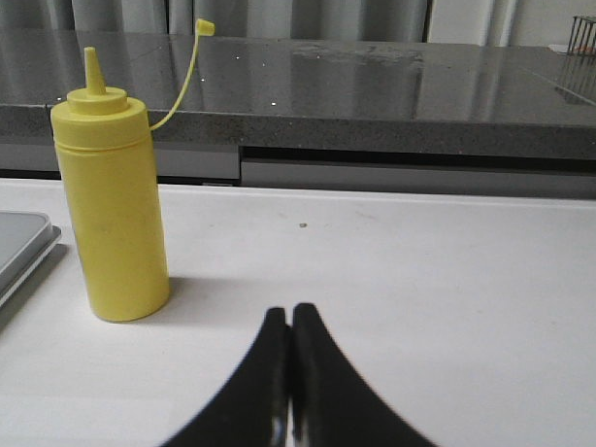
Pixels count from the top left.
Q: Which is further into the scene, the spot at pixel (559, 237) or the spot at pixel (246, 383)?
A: the spot at pixel (559, 237)
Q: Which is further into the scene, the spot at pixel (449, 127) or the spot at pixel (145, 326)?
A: the spot at pixel (449, 127)
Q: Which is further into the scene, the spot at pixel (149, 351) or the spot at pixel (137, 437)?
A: the spot at pixel (149, 351)
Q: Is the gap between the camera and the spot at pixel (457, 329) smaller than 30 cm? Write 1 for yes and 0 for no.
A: 0
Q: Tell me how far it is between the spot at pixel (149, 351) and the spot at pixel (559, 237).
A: 42.3 cm
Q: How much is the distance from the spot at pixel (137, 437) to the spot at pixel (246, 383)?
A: 24.9 cm
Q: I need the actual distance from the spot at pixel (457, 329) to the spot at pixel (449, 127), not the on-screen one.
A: 25.8 cm
